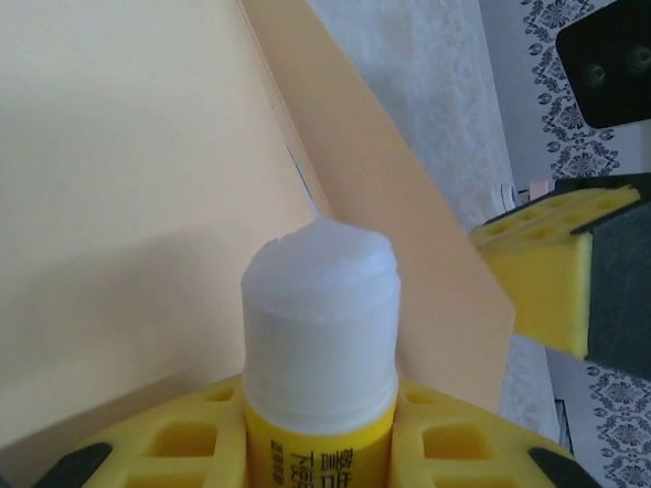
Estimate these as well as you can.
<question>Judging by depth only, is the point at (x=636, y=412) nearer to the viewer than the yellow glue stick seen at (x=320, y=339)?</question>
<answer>No.</answer>
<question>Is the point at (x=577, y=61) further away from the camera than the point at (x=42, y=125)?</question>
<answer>Yes.</answer>
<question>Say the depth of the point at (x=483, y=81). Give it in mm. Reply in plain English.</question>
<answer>Looks like 436 mm.</answer>
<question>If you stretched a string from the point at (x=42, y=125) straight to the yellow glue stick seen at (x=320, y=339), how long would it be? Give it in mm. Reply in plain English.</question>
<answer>Estimated: 64 mm.</answer>
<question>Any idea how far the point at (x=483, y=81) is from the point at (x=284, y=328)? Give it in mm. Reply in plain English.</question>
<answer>About 447 mm, straight-line.</answer>
